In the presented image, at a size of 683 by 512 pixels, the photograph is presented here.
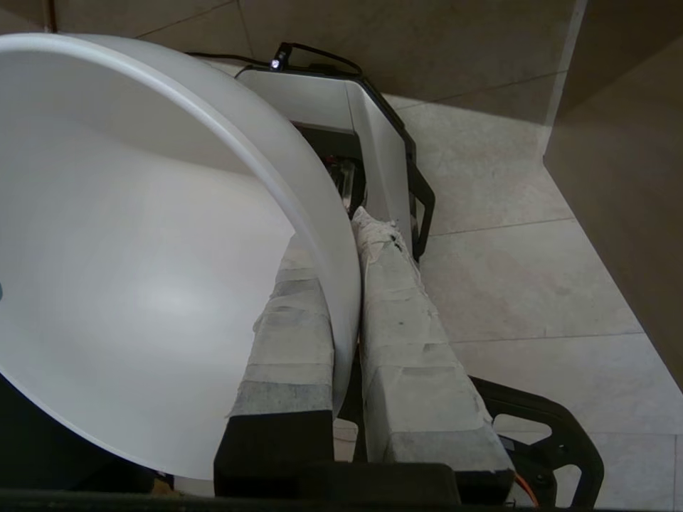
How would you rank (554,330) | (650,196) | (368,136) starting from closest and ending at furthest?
(650,196) < (368,136) < (554,330)

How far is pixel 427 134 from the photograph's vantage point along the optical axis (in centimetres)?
112.8

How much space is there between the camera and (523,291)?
125.3cm

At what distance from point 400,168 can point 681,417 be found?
1.067m

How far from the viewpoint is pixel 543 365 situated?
1.337 m

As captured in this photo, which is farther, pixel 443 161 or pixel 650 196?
pixel 443 161

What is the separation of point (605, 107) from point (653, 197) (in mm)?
264

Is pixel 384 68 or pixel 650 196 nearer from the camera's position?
pixel 650 196

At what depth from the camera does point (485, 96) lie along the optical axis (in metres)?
1.068

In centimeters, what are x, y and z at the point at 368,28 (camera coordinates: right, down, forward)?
(5.8, -51.9, 105.5)

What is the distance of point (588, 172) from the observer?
737mm

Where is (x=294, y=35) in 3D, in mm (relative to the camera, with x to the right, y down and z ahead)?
(-115, -525, 1092)

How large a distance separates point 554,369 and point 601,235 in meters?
0.820

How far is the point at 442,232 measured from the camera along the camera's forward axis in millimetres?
1227

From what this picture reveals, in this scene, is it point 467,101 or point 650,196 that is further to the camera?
point 467,101

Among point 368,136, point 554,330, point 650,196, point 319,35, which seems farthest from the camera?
point 554,330

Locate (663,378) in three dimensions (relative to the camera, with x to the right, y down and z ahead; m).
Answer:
(0.841, 0.323, 1.271)

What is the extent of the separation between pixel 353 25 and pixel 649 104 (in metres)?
0.693

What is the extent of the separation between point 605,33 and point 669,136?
382mm

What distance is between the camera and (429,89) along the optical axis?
108.5 cm

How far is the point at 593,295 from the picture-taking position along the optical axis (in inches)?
47.83

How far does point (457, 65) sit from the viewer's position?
1053mm

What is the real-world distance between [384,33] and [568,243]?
0.670m
